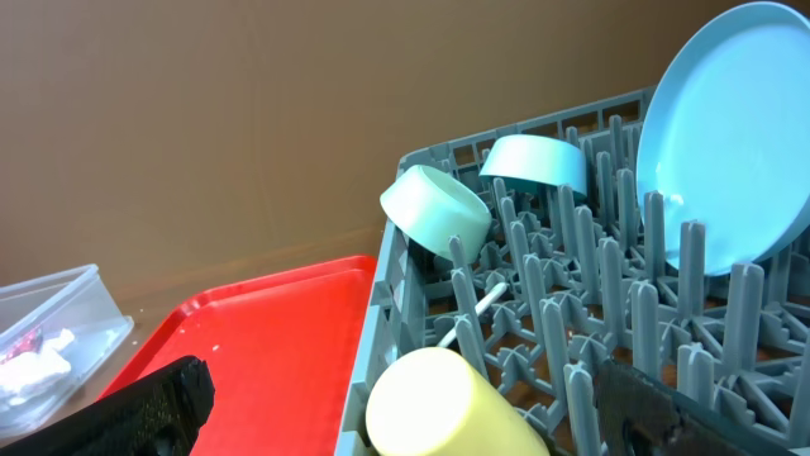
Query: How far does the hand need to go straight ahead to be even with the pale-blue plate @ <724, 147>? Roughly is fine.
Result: 9 inches.
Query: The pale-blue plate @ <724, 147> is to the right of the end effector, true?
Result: Yes.
